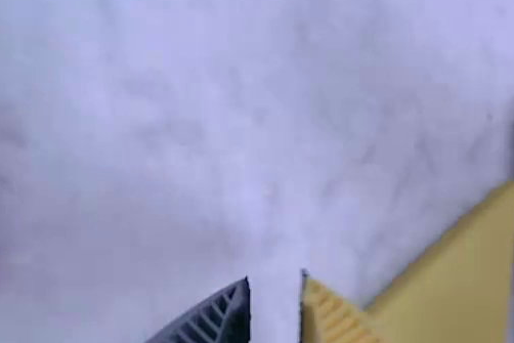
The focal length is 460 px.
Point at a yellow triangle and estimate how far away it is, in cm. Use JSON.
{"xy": [442, 310], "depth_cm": 13.9}
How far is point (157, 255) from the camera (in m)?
0.14
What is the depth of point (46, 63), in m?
0.14
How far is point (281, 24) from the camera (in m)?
0.13
